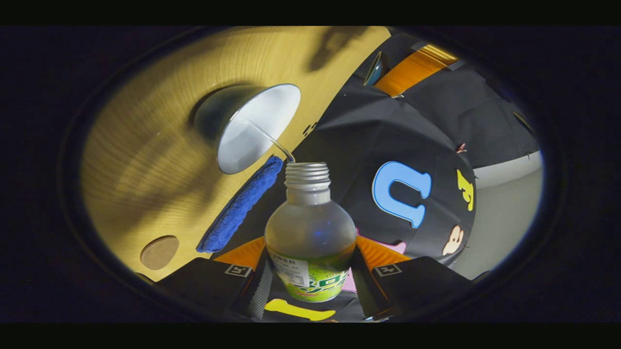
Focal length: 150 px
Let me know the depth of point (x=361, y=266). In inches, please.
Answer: about 3 inches
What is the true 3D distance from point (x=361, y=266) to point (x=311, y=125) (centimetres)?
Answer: about 56 centimetres
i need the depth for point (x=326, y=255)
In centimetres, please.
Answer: about 8 centimetres
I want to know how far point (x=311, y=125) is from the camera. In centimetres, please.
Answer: about 53 centimetres
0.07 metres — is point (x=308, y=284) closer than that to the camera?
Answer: no
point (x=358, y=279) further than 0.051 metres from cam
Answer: yes
